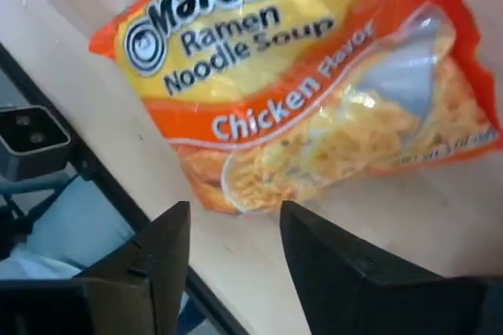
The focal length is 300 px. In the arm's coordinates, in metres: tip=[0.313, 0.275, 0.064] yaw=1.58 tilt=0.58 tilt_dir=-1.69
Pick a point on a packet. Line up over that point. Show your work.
Packet: pixel (305, 93)
Going straight down, the gripper lands at: (270, 197)
Gap right in the image ≈ 0.010 m
Gap up in the image ≈ 0.043 m
Image right, in the arm's axes = (cos(yaw), sin(yaw)) = (cos(1.58), sin(1.58)) = (-0.009, 1.000)
Image up, in the arm's axes = (-sin(yaw), cos(yaw)) = (-1.000, -0.009)
Move = gap right × image right + gap up × image up = 0.010 × (-0.009, 1.000) + 0.043 × (-1.000, -0.009) = (-0.043, 0.010) m
Target = tip + move = (0.313, 0.275) + (-0.043, 0.010) = (0.270, 0.285) m
Distance to move = √((-0.043)² + 0.010²) = 0.044 m
Lined up before moving (within 0.02 m)? 0.044 ≥ 0.02, so no
